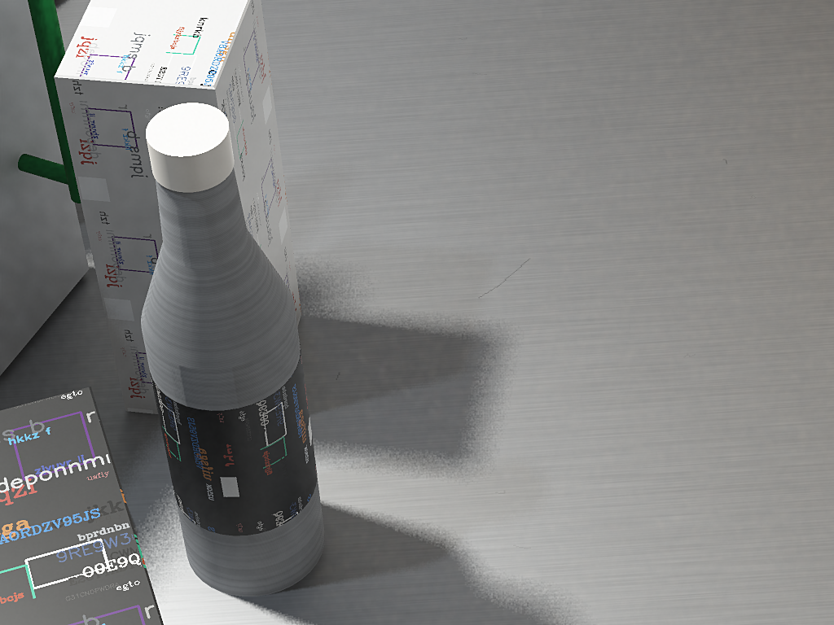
**Question:** Pixel 153,415 and the bottle at 226,371: which is further from the camera?
**Answer:** Pixel 153,415.

**Question:** Estimate the true distance between pixel 76,338 and the bottle at 226,371.
**Answer:** 23.0 cm.

**Question:** Is pixel 76,338 further away from the camera than pixel 308,470? Reply YES or NO.
**Answer:** YES.

